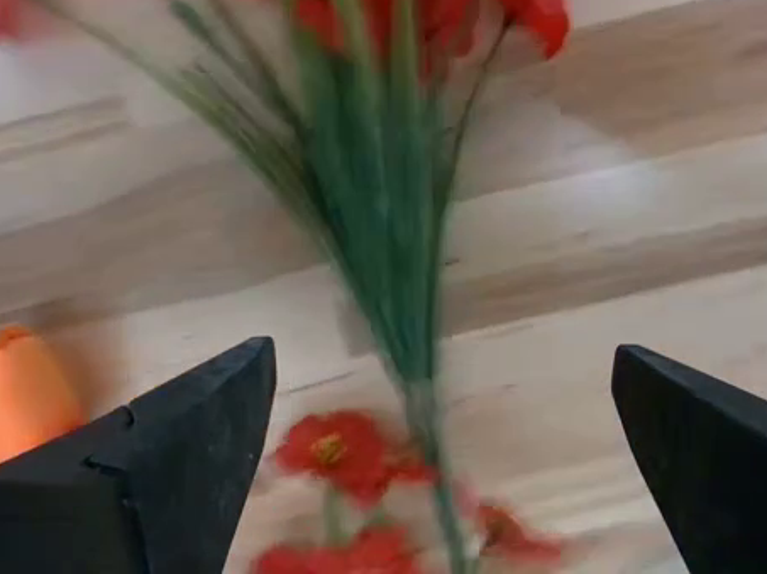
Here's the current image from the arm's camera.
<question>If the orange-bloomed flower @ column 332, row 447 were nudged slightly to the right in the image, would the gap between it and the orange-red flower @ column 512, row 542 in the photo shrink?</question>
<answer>Yes</answer>
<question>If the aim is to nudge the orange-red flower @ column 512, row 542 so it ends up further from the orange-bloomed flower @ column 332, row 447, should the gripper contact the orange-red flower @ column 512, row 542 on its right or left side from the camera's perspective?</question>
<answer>Left</answer>
